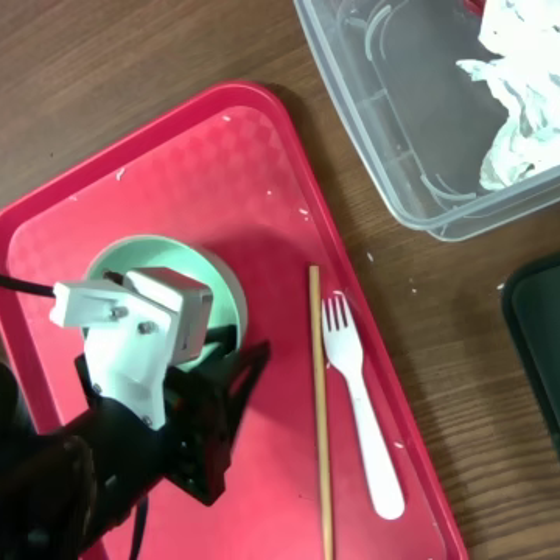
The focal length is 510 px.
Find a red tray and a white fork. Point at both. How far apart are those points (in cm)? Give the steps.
Red tray: at (217, 187), depth ≈ 38.4 cm
White fork: at (344, 349), depth ≈ 35.2 cm
Offset in the image plane ≈ 15.3 cm
Depth offset = 38.4 − 35.2 = 3.2 cm
Distance = √(offset in the image plane² + depth offset²) = √(15.3² + 3.2²) = 15.6 cm
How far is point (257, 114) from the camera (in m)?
0.375
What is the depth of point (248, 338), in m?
0.379
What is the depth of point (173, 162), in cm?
39.3
